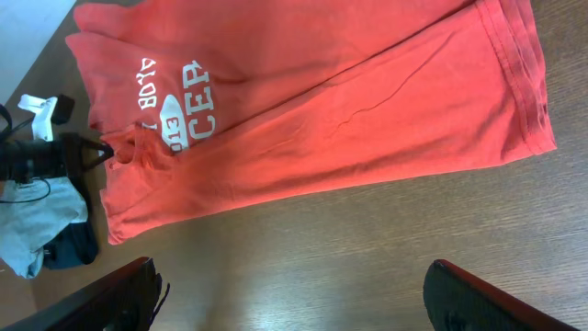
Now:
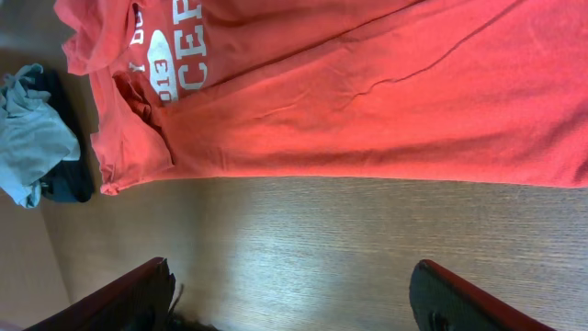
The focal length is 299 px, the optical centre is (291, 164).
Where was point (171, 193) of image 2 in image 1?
[181, 236]
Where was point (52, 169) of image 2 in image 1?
[60, 232]
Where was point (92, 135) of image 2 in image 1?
[101, 191]
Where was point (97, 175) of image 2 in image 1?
[103, 234]
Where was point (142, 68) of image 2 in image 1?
[155, 126]
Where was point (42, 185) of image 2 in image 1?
[45, 252]
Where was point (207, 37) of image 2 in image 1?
[214, 95]
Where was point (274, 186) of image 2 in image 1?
[280, 209]
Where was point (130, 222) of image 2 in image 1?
hidden
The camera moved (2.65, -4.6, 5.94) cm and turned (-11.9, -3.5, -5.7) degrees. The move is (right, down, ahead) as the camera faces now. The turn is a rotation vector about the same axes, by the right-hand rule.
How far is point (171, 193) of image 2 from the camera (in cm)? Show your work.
In image 1: (181, 236)
Lens distortion: small
Corrected for the turn = (181, 236) rotated by (11.9, 3.5, 5.7) degrees = (200, 162)
Parallax in y = 162 - 193 = -31 px
Pixels from centre = 162 - 164 = -2 px
Depth = (focal length * move down - pixels from centre * move ahead) / parallax = (299 * (-4.6) - (-2) * 5.94) / (-31) = (-1375.4 - (-11.88)) / (-31) = -1363.52 / (-31) = 44.0 cm
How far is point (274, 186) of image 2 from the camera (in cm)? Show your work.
In image 1: (280, 209)
Lens distortion: small
Corrected for the turn = (280, 209) rotated by (11.9, 3.5, 5.7) degrees = (297, 146)
Parallax in y = 146 - 186 = -40 px
Pixels from centre = 146 - 164 = -18 px
Depth = (focal length * move down - pixels from centre * move ahead) / parallax = (299 * (-4.6) - (-18) * 5.94) / (-40) = (-1375.4 - (-106.92)) / (-40) = -1268.48 / (-40) = 31.7 cm
